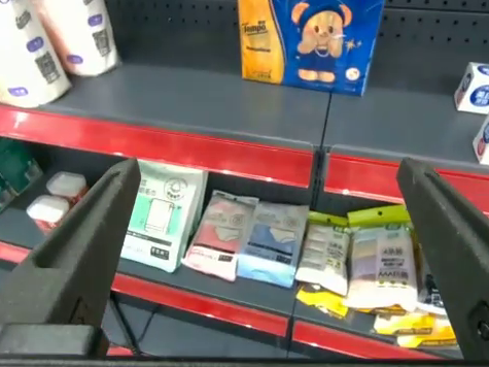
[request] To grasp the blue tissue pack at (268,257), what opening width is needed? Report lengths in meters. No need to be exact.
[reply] 0.10 meters
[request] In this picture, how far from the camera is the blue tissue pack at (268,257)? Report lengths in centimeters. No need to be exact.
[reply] 68 centimeters
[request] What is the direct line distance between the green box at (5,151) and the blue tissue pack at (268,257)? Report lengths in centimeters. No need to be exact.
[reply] 68 centimeters
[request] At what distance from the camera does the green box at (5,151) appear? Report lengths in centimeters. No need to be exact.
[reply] 83 centimeters
